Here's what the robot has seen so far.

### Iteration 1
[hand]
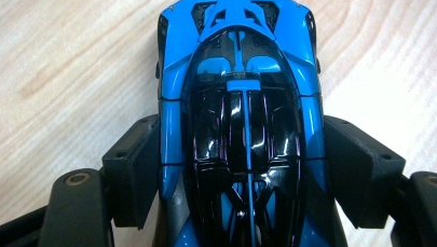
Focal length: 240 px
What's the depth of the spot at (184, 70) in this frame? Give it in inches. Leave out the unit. 3.3

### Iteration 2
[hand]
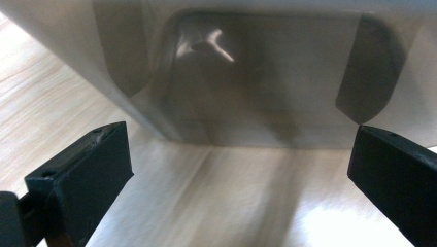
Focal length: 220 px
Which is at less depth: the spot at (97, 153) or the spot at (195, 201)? spot at (97, 153)
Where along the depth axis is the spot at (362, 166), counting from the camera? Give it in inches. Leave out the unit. 3.2
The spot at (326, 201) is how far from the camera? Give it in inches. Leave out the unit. 5.1
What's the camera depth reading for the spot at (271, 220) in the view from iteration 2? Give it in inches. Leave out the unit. 4.9

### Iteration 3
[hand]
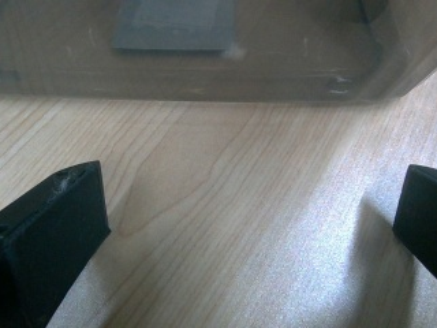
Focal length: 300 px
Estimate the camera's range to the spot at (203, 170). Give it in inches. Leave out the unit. 4.1
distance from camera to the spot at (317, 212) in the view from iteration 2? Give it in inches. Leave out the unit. 5.0
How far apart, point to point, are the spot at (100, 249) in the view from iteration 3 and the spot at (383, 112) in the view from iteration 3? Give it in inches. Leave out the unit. 4.5
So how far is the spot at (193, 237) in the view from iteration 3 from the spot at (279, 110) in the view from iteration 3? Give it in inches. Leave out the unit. 2.3
